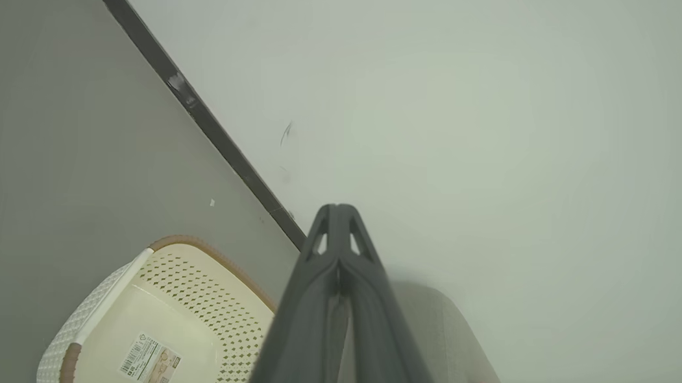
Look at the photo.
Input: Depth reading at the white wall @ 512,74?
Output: 492 millimeters
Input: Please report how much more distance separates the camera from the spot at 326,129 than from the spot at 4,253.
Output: 270 millimeters
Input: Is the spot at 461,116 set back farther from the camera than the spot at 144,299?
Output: yes
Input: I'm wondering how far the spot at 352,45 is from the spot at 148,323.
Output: 534 millimeters
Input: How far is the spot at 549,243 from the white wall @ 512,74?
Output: 374 millimeters
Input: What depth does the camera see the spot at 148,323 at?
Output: 468 millimeters
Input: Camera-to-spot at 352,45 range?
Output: 520 millimeters
